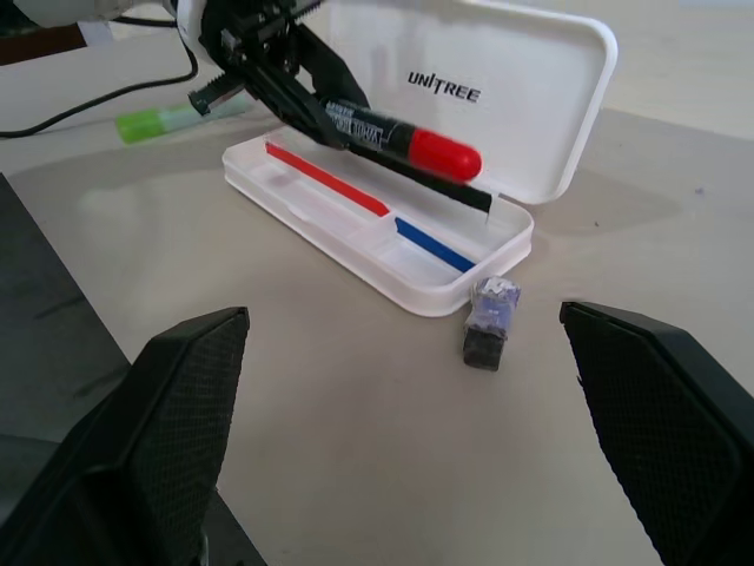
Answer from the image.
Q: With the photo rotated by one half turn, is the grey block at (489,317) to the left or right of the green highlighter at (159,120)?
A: left
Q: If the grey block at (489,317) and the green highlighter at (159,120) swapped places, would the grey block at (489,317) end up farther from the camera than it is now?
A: yes
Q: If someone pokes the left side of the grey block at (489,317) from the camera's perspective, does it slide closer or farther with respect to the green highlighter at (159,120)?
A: farther
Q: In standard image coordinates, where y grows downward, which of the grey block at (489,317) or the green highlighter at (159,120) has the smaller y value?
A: the green highlighter
